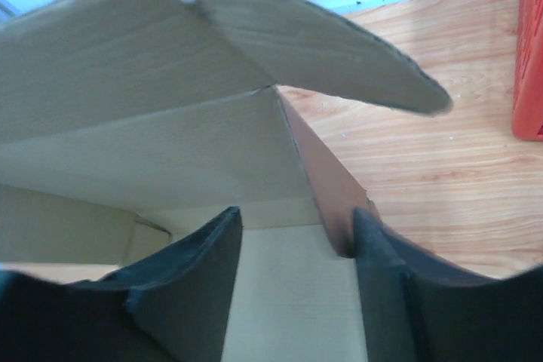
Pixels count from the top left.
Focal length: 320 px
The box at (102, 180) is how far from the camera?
216mm
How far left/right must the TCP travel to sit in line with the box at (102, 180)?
124mm left
